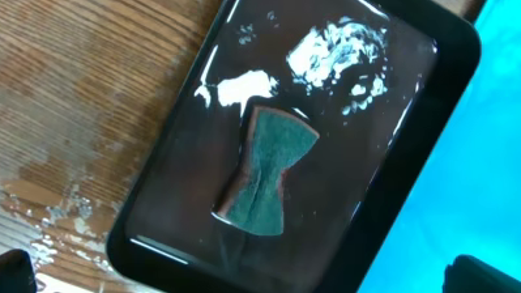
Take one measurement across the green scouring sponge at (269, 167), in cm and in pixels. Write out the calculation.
True size ≈ 9.5 cm
Edge pixels: (244, 231), (290, 115)
Size in the image = √((290 - 244)² + (231 - 115)²) = 125 px
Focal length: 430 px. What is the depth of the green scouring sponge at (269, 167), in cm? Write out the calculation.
Depth = focal length · true size / size in the image = 430 · 9.5 / 125 = 32.7 cm
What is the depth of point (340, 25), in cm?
32.9
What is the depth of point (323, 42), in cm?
33.0
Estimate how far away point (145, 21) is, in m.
0.310
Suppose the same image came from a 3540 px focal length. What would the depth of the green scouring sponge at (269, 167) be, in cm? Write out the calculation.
Depth = focal length · true size / size in the image = 3540 · 9.5 / 125 = 269.0 cm
